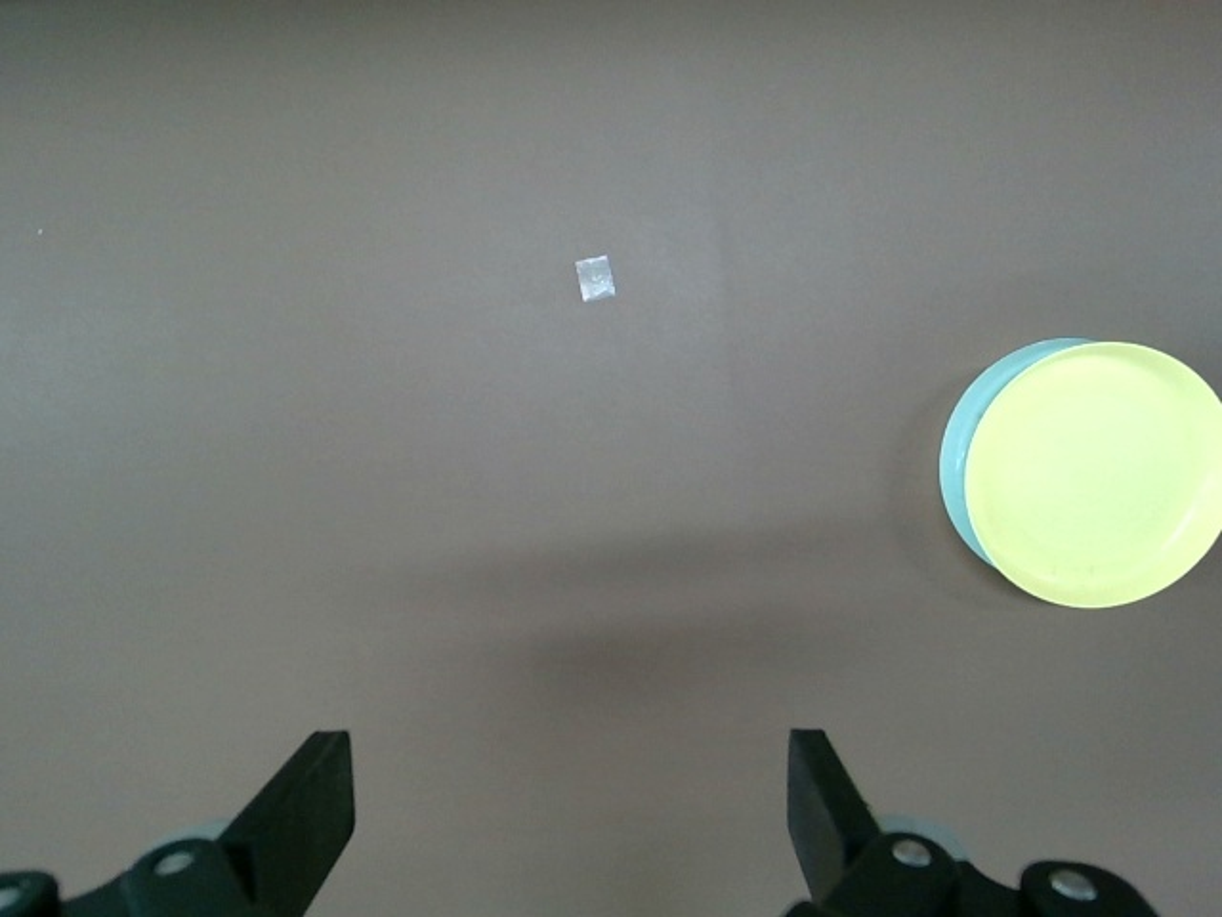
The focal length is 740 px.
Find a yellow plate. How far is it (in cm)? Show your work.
Position in the image: (1093, 476)
Edge pixels: (1093, 344), (1093, 606)
Size in the image = 606 - 344 = 262 px
Physical size ≈ 18.0 cm
Distance from the camera = focal length * physical size / size in the image = 740 * 18.0 / 262 = 50.8 cm
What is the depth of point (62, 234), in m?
0.548
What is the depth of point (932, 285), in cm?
52.7
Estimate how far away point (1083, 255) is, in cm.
52.0
